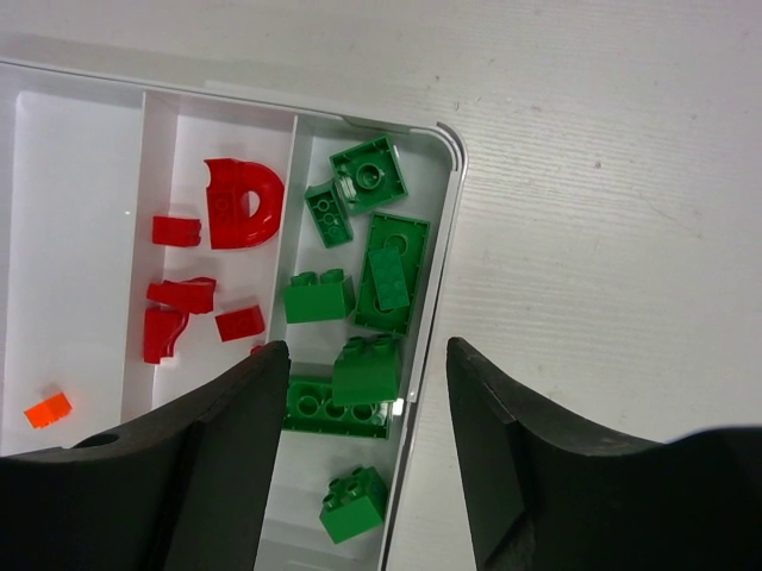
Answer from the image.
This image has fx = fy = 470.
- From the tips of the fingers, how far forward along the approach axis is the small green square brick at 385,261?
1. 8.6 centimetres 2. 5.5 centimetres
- 1.
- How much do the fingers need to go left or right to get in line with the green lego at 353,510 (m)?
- Left: 0.011 metres
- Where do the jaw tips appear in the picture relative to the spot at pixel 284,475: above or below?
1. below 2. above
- 2.
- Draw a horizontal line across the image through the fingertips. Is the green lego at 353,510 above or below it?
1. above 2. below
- 2.
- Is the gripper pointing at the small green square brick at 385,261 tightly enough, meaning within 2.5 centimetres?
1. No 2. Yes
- 1.
